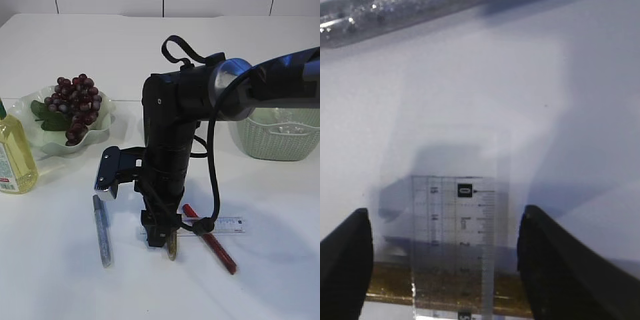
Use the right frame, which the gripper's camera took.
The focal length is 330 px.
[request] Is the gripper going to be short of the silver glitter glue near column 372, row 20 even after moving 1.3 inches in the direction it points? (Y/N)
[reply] N
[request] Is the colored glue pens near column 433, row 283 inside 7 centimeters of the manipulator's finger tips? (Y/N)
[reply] Y
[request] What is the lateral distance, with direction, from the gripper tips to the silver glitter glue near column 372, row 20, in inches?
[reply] 0.9 inches left
